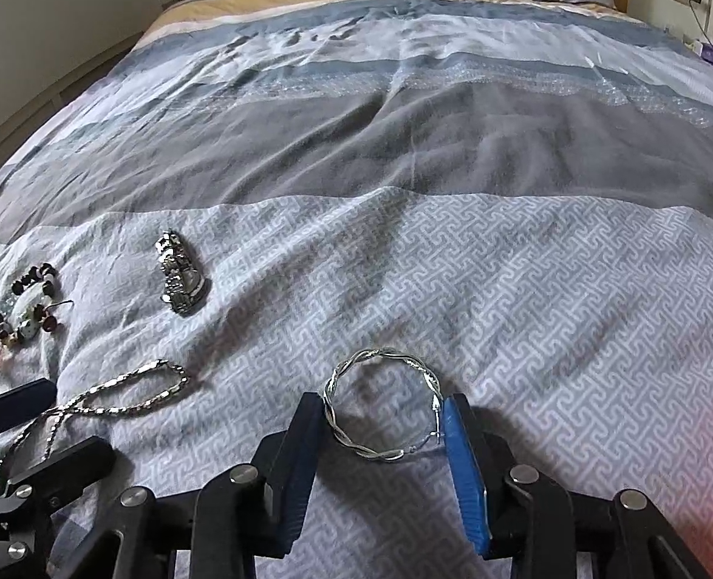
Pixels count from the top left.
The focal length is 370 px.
[INFO] the bed at [435, 150] or the watch at [181, 275] nearer camera: watch
[INFO] 3D distance between the bed at [435, 150] and the spot at [430, 401] (millimetres): 145
[INFO] distance the watch at [181, 275] to the spot at [330, 451] (millimetres): 113
[INFO] the spot at [430, 401] z-depth (millimetres): 113
